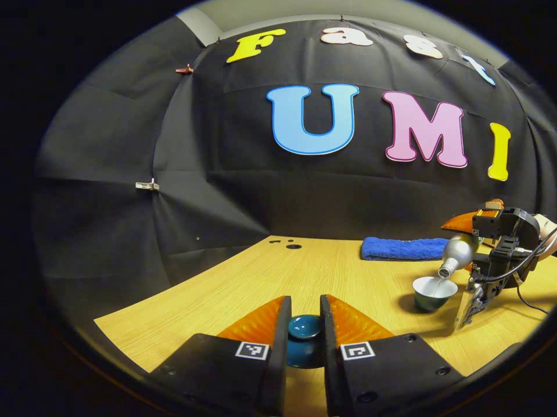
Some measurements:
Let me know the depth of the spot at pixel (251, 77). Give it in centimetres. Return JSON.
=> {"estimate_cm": 60.5}
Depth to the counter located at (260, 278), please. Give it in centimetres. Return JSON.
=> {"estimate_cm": 38.6}
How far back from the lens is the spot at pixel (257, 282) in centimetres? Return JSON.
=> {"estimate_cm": 36.8}
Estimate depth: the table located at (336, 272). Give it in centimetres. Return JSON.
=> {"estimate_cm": 42.1}
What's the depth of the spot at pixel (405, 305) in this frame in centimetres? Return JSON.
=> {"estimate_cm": 22.0}
